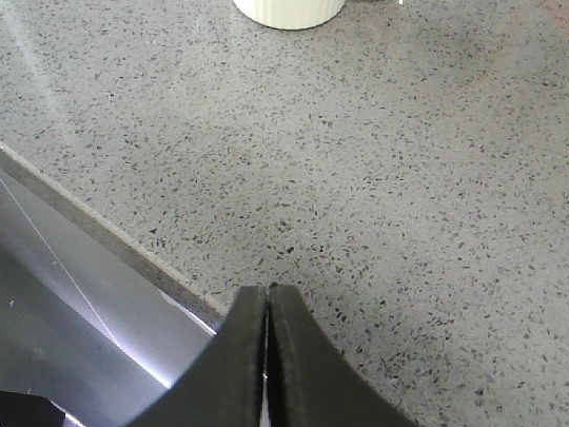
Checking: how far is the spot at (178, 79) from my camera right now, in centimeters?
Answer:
Maybe 29.4 cm.
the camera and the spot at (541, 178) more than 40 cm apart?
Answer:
nope
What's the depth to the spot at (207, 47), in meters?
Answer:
Its depth is about 0.308 m.
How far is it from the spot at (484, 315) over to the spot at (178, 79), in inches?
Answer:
About 7.9 in apart.
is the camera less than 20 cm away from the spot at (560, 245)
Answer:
nope
